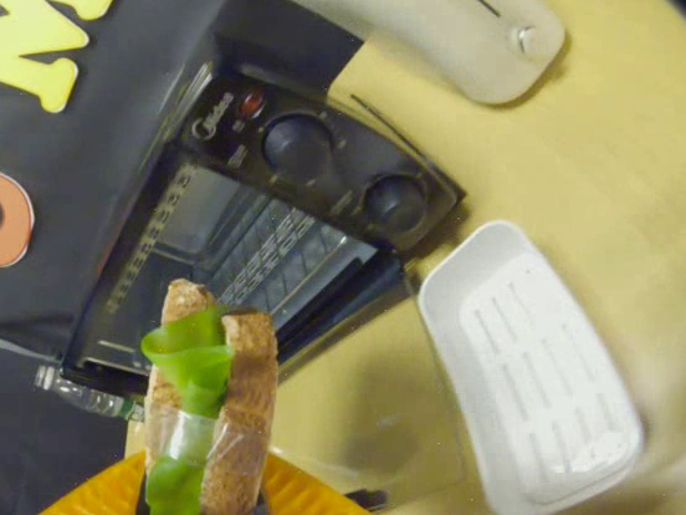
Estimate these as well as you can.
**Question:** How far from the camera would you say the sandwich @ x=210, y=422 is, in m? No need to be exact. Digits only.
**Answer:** 0.09

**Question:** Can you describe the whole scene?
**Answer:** A yellow tabletop is seen at a tilt, with a black appliance with two knobs and a glass door, and a white slotted container beside it. Toy-like bread with green leaves is held up close to the camera above orange gripper fingers. A clear bottle and some colourful shapes on a dark surface are on the left.

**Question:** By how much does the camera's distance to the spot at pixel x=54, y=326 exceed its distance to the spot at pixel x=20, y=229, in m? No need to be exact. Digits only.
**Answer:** 0.19

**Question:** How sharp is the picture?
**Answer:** Somewhat soft and blurry

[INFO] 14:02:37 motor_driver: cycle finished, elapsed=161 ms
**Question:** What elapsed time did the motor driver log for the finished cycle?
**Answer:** 161 ms

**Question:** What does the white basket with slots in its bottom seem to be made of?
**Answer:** Plastic

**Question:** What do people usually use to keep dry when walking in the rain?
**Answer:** An umbrella or raincoat

